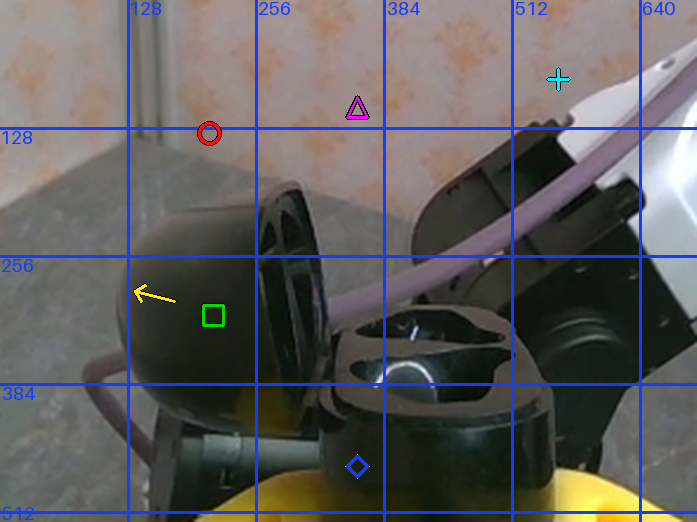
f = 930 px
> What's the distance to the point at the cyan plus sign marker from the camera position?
Around 0.777 m.
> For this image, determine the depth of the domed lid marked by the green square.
It's about 0.076 m away.
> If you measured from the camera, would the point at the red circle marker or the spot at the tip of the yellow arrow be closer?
Pretty sure it's the spot at the tip of the yellow arrow.
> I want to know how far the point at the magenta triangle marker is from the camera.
About 0.882 m.
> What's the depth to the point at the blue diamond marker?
I'd estimate 0.075 m.
